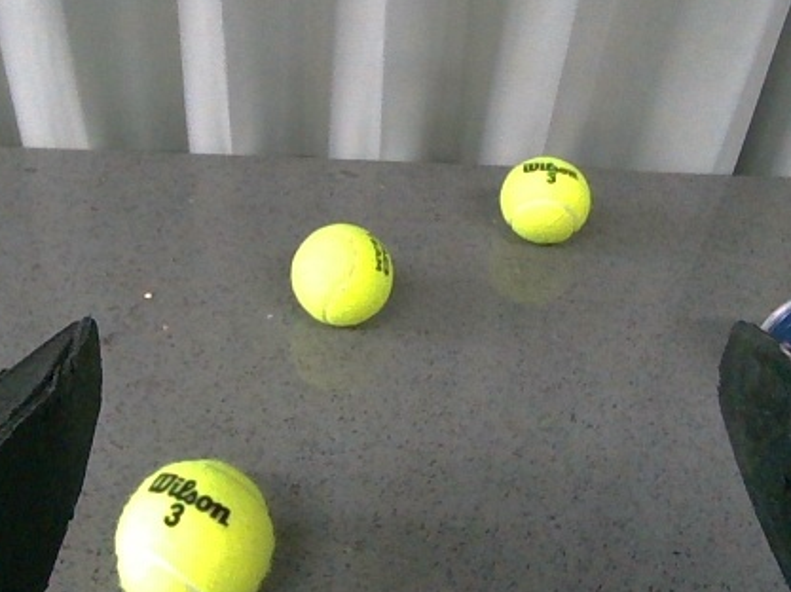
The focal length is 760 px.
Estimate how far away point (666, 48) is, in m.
0.67
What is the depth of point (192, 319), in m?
0.50
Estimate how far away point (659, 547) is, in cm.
37.6
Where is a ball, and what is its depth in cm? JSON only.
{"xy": [194, 532], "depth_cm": 30.4}
